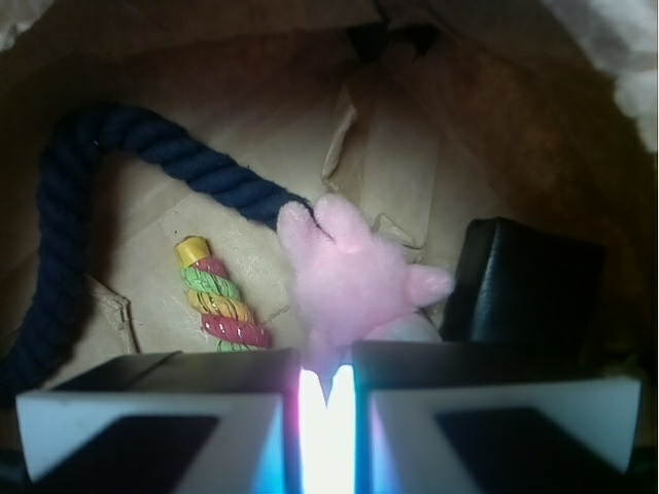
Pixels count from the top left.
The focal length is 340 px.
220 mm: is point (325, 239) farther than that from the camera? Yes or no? No
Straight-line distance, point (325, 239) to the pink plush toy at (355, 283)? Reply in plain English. It comes to 17 mm.
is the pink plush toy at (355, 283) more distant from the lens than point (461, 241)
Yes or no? No
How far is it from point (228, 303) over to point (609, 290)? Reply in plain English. Straight line: 135 mm.
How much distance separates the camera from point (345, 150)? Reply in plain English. I'd estimate 137 mm.
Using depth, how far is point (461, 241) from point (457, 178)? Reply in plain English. Approximately 25 mm.
